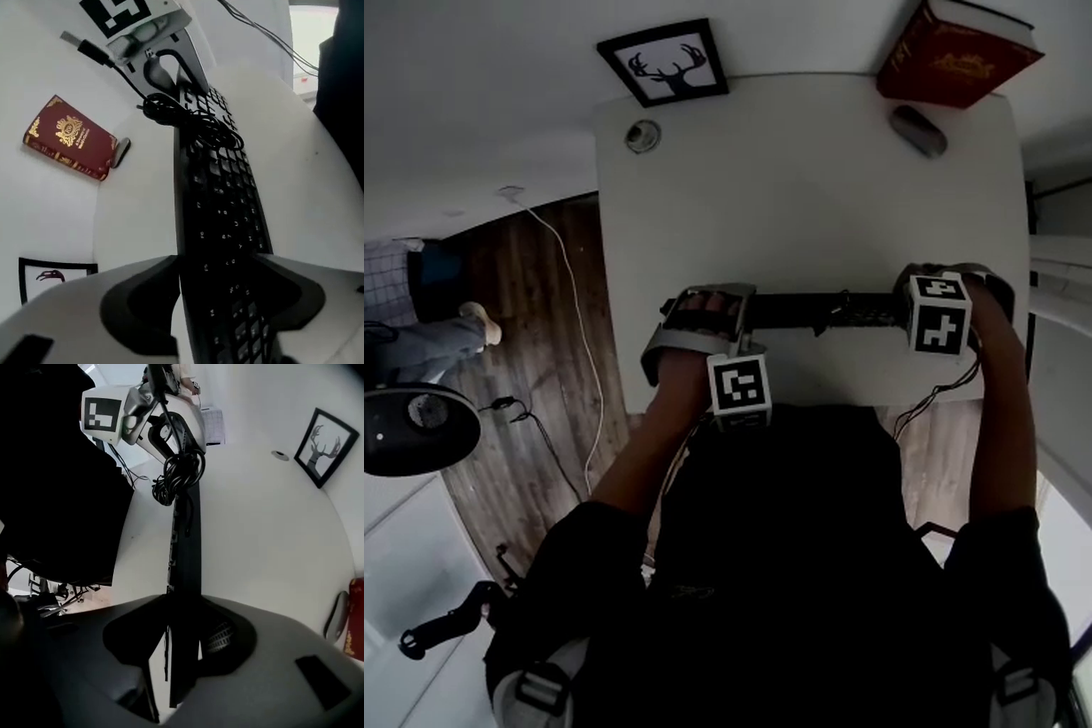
If I drew a straight line from the surface at [321, 203] to the surface at [275, 140], how long would it be, in meters? Roughly is fine.
Answer:
Best guess: 0.12 m.
What distance is the surface at [170, 197] from the camera at, in meters? Roughly is fine.
Answer:
The depth is 0.25 m.
Which would the camera see as farther away: the surface at [275, 140] or the surface at [115, 154]?
Answer:
The surface at [115, 154] is the more distant one.
Tell me the distance from the viewpoint to the surface at [321, 203]. Give it in meters. Roughly is fine.
Answer:
0.11 m from the camera.
